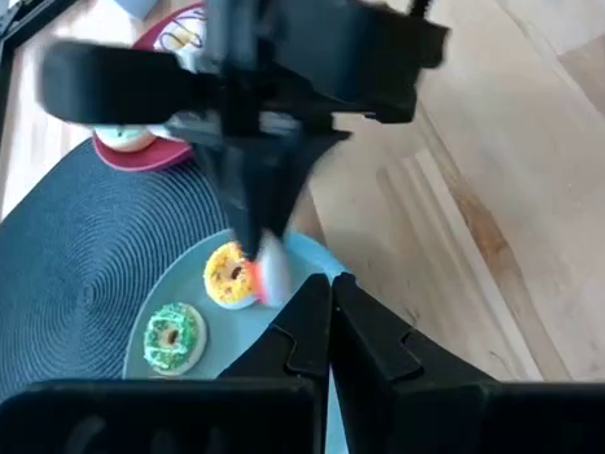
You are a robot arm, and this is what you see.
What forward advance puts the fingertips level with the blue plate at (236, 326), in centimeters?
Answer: Approximately 15.7 centimetres.
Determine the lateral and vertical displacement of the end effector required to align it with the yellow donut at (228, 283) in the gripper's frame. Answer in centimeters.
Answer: 5.7 centimetres left; 8.2 centimetres down.
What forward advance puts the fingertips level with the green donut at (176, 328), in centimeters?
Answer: Approximately 15.8 centimetres.
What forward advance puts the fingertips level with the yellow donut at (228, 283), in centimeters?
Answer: Approximately 16.3 centimetres.
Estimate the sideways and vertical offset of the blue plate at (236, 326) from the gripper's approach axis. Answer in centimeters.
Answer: 5.3 centimetres left; 11.3 centimetres down.
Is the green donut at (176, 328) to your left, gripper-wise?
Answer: Yes.
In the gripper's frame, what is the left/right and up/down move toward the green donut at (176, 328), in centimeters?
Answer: 9.6 centimetres left; 11.6 centimetres down.
